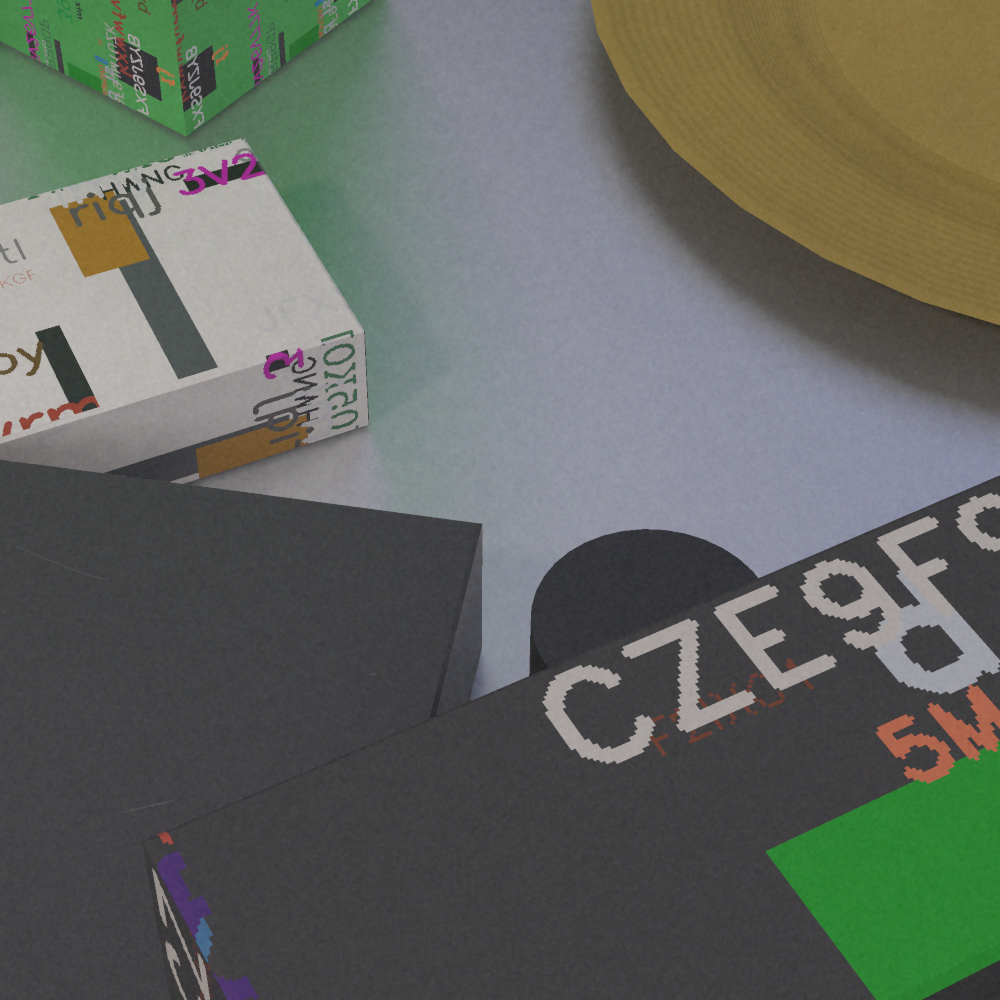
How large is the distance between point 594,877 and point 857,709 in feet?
0.089

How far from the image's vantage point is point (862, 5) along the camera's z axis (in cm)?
57.3

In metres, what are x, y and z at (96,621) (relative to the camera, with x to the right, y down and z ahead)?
(-0.067, 0.020, 0.398)

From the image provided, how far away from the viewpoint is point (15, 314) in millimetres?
462

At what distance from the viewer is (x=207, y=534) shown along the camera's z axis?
411 mm

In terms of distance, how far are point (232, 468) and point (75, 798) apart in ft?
0.370

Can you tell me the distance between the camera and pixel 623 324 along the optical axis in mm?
501

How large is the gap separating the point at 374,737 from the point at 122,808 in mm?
41

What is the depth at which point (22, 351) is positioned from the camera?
455mm

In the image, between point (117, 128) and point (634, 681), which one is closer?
point (634, 681)

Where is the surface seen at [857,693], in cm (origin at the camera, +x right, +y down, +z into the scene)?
(2.9, 1.6, 19.3)

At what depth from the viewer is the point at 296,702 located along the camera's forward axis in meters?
0.387

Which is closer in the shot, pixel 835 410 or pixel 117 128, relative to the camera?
pixel 835 410

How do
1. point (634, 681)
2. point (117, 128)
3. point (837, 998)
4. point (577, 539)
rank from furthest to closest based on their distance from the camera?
point (117, 128)
point (577, 539)
point (634, 681)
point (837, 998)

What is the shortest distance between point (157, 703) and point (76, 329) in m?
0.102

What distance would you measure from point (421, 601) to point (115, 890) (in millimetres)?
74

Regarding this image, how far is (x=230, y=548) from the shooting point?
409 mm

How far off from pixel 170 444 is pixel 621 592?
123 millimetres

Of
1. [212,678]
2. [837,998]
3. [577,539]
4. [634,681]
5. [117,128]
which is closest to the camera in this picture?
[837,998]

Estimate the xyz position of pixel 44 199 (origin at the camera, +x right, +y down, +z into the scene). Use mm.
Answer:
(-93, -61, 486)

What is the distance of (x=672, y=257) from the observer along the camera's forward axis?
0.516 metres

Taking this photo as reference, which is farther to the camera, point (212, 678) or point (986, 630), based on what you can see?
point (212, 678)

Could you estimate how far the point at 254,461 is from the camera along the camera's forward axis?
1.552 ft
